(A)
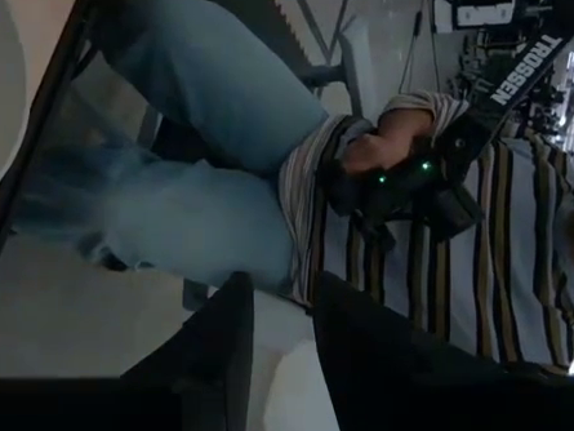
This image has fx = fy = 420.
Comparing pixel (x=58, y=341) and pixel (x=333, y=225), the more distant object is pixel (x=58, y=341).
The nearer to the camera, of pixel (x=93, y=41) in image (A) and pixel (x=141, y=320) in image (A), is pixel (x=93, y=41) in image (A).
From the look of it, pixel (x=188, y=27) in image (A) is 60.3cm from the camera.
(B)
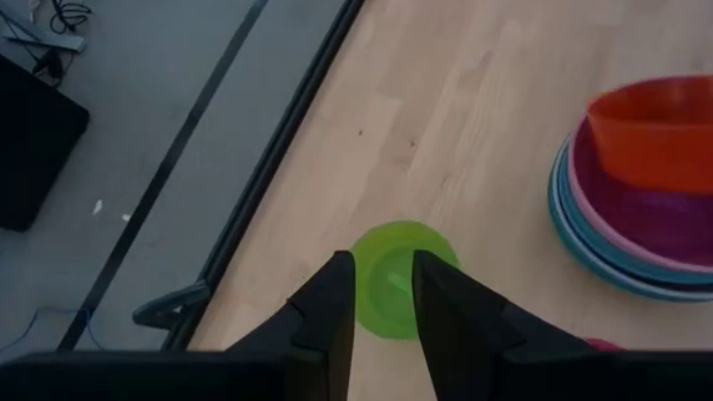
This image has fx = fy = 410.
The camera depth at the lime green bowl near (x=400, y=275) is 44.5cm.
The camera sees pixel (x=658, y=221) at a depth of 30.6cm.
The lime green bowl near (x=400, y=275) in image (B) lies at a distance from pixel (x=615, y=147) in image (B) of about 23.8cm.
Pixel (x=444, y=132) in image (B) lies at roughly 49.9cm from the camera.
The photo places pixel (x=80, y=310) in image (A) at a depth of 103.3cm.
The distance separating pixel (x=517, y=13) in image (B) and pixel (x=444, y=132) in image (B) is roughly 20.0cm.
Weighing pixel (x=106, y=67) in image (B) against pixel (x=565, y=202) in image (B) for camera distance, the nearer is pixel (x=565, y=202) in image (B).
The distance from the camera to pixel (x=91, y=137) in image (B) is 177.6cm.
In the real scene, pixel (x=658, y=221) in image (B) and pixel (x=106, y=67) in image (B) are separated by 227.6cm, point to point.
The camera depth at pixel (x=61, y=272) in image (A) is 97.0cm.
